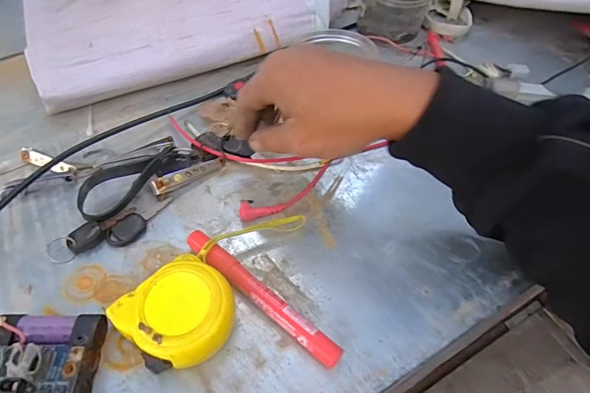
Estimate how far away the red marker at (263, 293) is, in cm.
28.1
